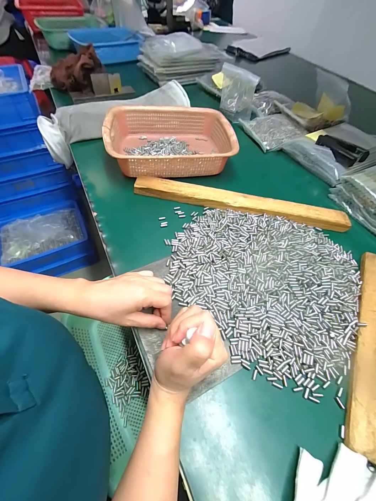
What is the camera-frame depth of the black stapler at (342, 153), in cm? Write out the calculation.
Edge pixels: (315, 141), (363, 161)
Real size across the view ≈ 12.8 cm
Size in the image = √((363 - 315)² + (161 - 141)²) = 52 px
Focal length ≈ 220 px
Depth = focal length × real size / size in the image = 220 × 12.8 / 52 = 54.2 cm
